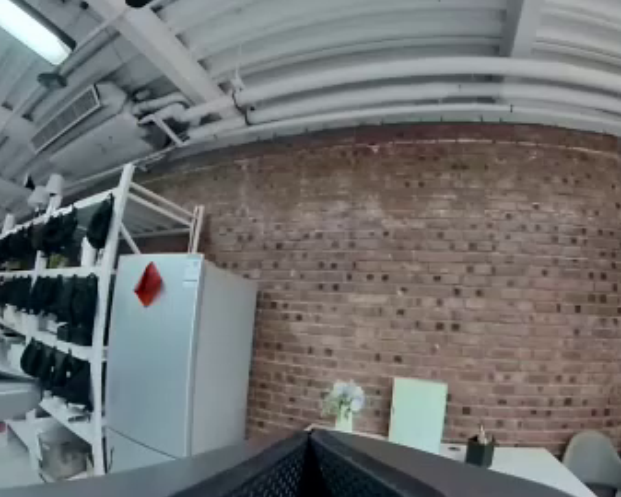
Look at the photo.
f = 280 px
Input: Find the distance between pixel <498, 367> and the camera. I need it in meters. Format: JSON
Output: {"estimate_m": 1.12}
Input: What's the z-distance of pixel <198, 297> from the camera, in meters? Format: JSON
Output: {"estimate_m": 1.04}
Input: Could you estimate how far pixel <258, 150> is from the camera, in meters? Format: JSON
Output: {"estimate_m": 1.92}
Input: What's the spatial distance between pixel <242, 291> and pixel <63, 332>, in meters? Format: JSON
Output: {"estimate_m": 1.05}
